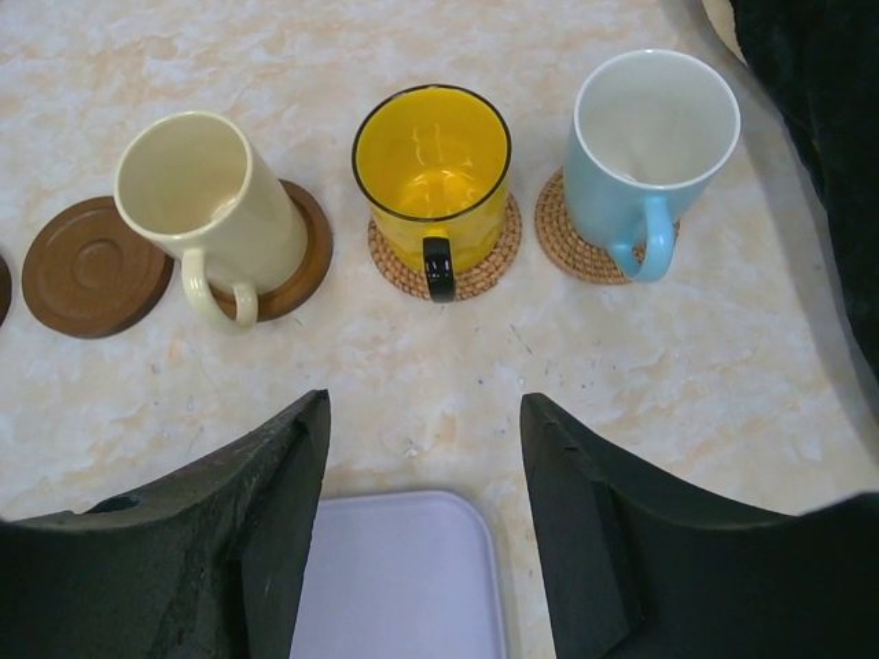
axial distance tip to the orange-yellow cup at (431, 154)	23.9 cm
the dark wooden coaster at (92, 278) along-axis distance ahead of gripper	20.2 cm
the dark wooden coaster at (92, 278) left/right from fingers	Left: 24.8 cm
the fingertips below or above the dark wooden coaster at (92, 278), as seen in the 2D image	Below
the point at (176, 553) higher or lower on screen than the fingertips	Lower
